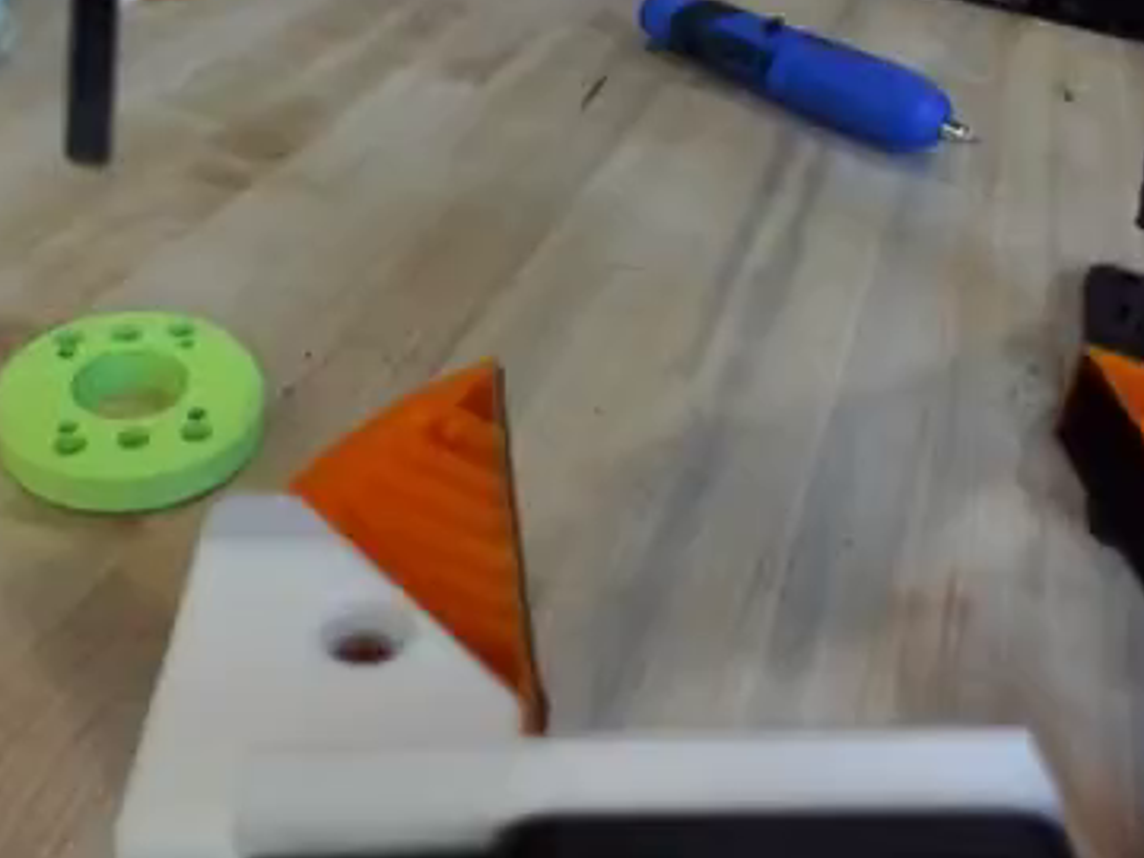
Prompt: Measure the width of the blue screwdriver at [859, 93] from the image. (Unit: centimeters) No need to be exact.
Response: Approximately 4 centimeters

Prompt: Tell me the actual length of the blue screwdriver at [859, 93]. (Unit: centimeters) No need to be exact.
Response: Approximately 21 centimeters

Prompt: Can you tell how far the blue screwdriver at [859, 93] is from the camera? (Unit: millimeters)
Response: Approximately 650 millimeters

